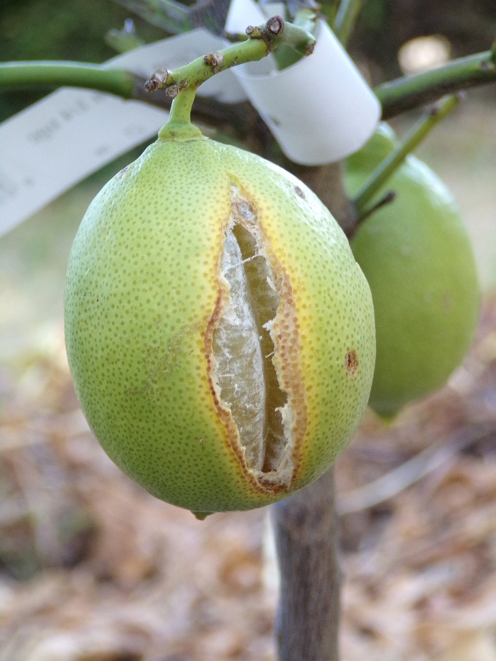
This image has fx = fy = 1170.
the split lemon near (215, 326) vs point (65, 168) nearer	split lemon near (215, 326)
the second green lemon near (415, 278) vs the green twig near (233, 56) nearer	green twig
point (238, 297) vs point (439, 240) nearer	point (238, 297)
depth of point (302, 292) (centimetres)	21
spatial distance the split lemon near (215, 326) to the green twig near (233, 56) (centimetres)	5
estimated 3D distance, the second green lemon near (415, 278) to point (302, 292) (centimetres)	8
